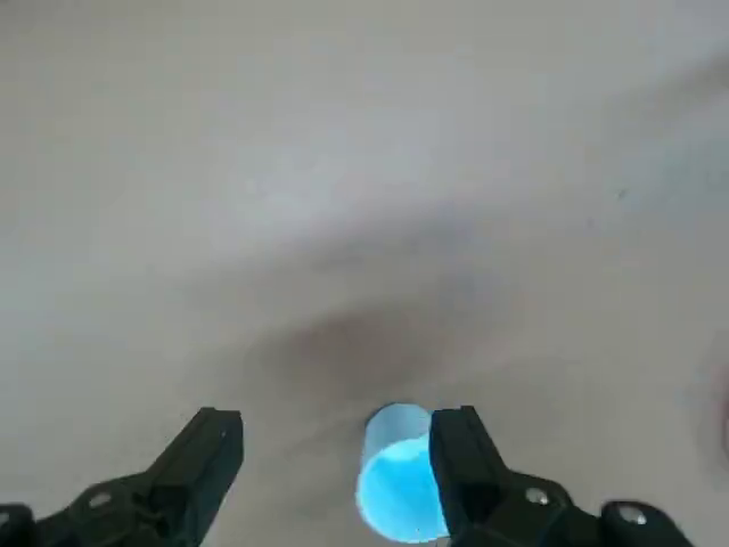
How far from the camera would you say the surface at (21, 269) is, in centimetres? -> approx. 33.5 cm
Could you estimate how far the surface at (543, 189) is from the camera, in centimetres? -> approx. 35.4 cm
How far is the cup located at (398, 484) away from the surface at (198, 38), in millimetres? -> approx. 374 mm
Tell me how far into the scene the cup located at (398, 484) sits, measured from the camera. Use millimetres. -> approx. 350 mm
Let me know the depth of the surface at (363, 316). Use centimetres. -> approx. 35.8 cm
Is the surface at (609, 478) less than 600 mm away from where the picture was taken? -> yep
